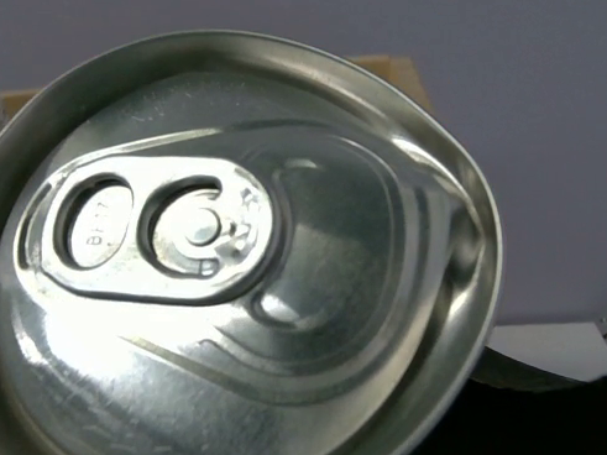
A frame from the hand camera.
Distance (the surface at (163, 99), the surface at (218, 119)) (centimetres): 1.5
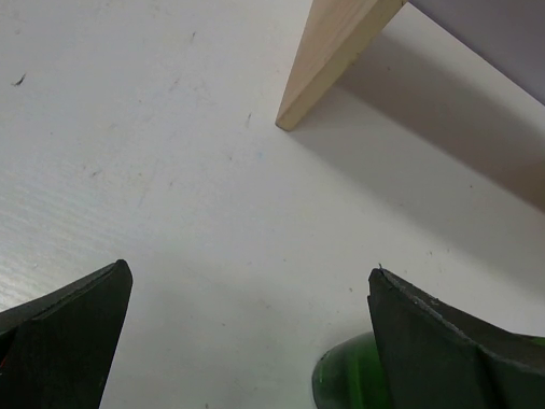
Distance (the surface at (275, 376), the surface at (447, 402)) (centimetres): 20.7
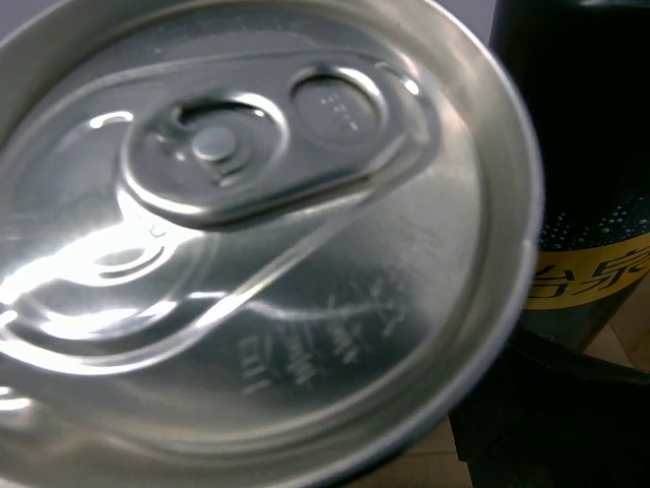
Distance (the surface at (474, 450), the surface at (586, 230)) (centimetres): 6.0
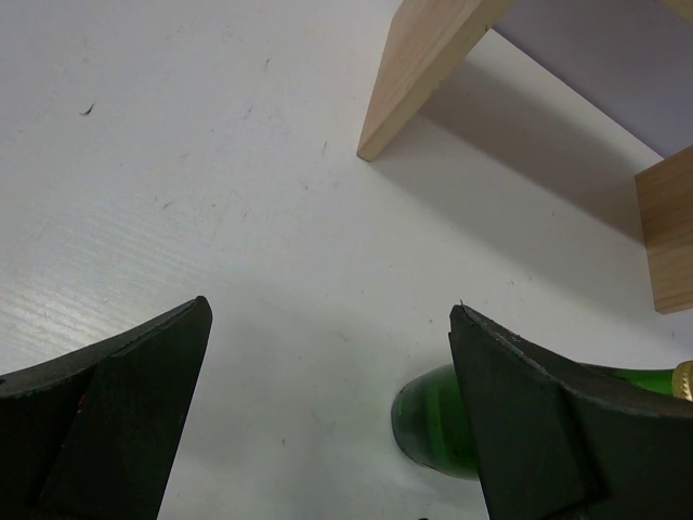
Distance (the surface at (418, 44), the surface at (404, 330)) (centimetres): 20.8
